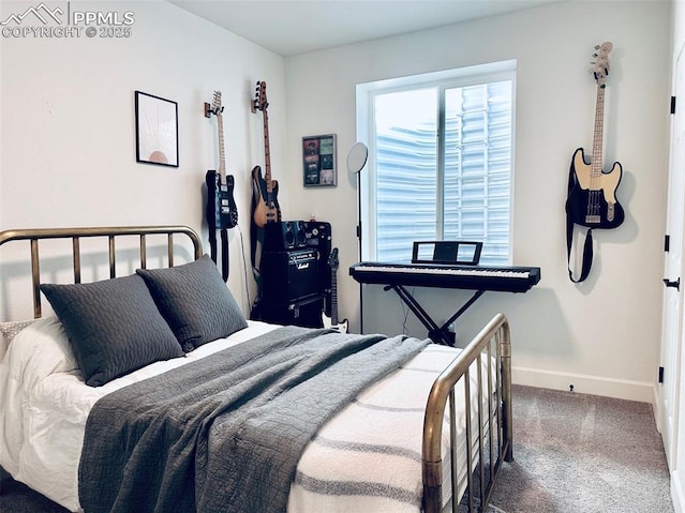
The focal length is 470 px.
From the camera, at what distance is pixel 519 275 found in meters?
2.78

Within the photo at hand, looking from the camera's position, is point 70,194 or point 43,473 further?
point 70,194

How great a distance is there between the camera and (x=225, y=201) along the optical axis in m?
3.17

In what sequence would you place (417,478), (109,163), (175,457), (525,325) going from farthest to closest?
(525,325) > (109,163) > (175,457) > (417,478)

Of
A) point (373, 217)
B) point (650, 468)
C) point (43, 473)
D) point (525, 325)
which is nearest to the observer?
point (43, 473)

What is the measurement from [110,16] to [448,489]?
9.07 ft

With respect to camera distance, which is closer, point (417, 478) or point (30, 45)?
point (417, 478)

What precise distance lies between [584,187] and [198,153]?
8.06 ft

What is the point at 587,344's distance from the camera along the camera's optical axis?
3.01 metres

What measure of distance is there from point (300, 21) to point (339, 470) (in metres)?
2.96

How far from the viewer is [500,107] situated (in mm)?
3344

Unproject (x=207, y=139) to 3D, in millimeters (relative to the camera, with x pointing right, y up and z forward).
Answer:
(-907, 785, 3163)

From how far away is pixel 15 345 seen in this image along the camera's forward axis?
6.13 feet

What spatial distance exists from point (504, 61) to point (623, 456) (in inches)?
96.6

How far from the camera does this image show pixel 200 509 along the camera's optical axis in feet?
4.32

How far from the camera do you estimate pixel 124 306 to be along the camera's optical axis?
1.99 metres

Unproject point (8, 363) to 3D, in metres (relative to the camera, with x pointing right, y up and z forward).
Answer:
(-1.32, -0.42, 1.86)

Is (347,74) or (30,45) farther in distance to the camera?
(347,74)

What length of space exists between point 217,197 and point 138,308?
1228 millimetres

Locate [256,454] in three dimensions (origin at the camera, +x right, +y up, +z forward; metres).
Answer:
(-0.24, -0.55, 1.30)

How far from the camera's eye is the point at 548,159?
305cm

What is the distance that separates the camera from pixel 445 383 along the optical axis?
1.21 metres

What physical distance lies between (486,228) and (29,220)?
110 inches
